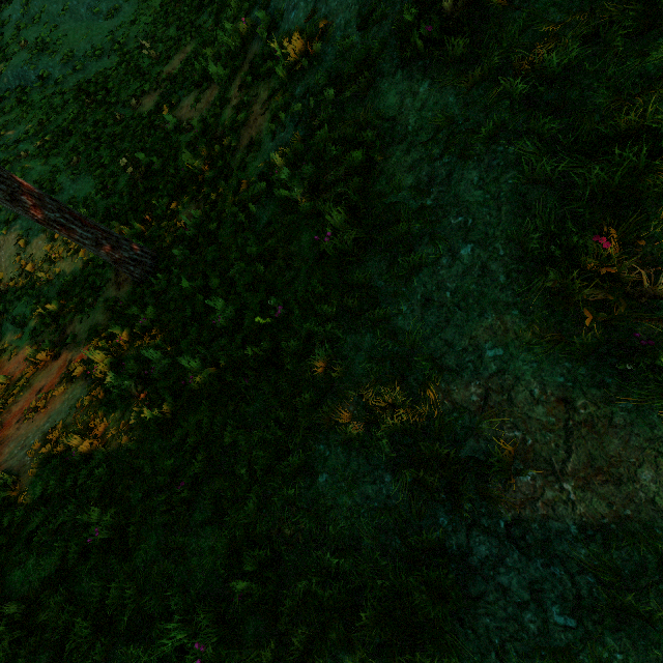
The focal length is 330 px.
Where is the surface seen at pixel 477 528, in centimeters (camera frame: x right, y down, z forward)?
(116, 157, 263)

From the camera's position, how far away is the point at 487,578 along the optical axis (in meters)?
2.55

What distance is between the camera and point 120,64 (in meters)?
14.4

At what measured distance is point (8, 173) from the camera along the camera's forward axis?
608 centimetres

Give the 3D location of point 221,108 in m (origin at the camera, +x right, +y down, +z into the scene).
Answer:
(-2.65, -5.36, 7.96)

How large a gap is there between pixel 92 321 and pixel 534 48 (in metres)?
10.0

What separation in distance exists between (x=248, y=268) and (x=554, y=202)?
12.7 ft

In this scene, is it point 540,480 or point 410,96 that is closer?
point 540,480

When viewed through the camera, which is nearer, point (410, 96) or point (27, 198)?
point (410, 96)

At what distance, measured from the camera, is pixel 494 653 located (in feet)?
8.04

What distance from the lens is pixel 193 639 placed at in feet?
10.0

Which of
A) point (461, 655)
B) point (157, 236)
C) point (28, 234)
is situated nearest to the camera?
point (461, 655)

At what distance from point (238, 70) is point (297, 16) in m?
2.66

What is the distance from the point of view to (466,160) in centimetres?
308

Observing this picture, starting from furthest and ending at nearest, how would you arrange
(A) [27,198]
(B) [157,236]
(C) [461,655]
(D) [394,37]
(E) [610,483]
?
(B) [157,236], (A) [27,198], (D) [394,37], (C) [461,655], (E) [610,483]

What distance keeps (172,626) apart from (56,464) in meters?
3.56

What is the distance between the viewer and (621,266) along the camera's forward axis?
89.0 inches

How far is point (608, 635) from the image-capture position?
86.4 inches

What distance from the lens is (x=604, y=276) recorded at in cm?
239

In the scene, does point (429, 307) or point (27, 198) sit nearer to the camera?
point (429, 307)

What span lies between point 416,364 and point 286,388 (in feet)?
5.06

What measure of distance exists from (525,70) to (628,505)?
11.1ft

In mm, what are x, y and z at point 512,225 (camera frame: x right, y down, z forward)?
(1515, -890, 2777)
